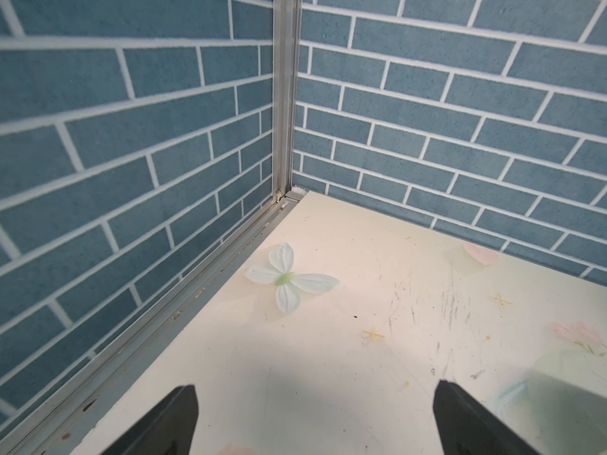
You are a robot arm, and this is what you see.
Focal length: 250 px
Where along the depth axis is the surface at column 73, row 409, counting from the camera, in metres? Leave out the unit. 0.206
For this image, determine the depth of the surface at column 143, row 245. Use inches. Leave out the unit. 12.0
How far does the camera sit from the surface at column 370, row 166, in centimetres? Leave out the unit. 46.8
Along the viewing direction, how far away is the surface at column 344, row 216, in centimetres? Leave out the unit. 43.9
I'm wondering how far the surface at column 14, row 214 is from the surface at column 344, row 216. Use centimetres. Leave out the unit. 37.1
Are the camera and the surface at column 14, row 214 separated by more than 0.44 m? no
